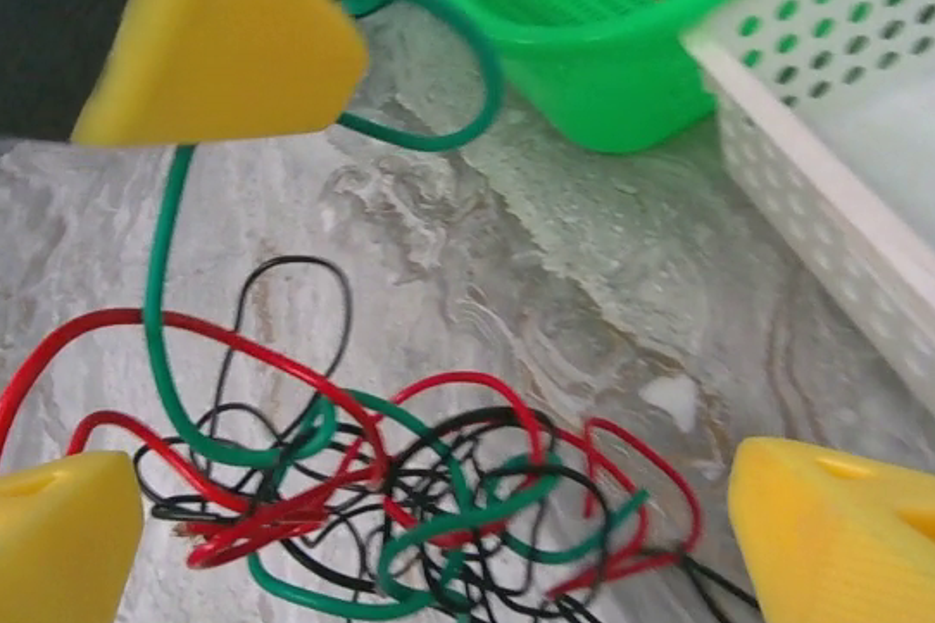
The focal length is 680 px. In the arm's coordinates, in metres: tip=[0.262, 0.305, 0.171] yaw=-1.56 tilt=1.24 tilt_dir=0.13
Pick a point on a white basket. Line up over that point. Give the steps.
White basket: pixel (840, 69)
Going straight down, the gripper lands: below the picture
Gap right in the picture ≈ 0.140 m
Gap up in the picture ≈ 0.194 m
Picture right, in the arm's axes = (cos(yaw), sin(yaw)) = (cos(-1.56), sin(-1.56)) = (0.011, -1.000)
Picture up, in the arm's axes = (-sin(yaw), cos(yaw)) = (1.000, 0.011)
Move = gap right × picture right + gap up × picture up = 0.140 × (0.011, -1.000) + 0.194 × (1.000, 0.011) = (0.196, -0.138) m
New position = tip + move = (0.262, 0.305) + (0.196, -0.138) = (0.458, 0.167) m
Distance to move = √(0.196² + (-0.138)²) = 0.240 m
Lined up before moving (within 0.02 m)? 0.240 ≥ 0.02, so no
